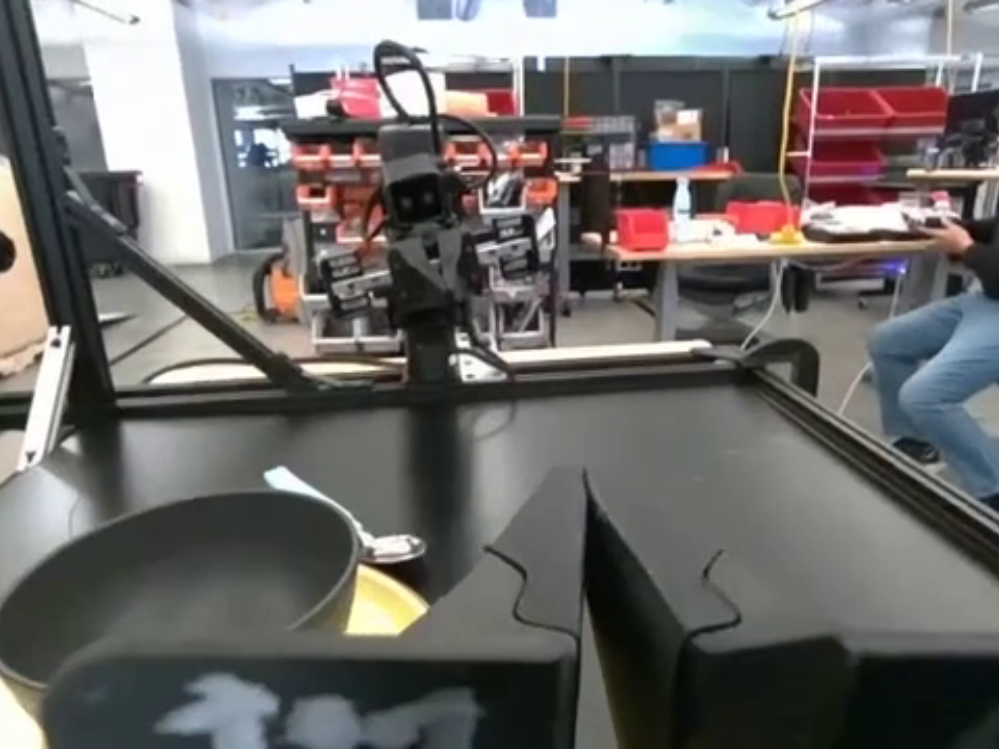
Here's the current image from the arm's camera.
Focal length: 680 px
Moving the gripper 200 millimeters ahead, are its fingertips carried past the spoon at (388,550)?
No.
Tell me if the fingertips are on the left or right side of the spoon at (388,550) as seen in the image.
Right.
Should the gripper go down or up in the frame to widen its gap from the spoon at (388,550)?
Up.
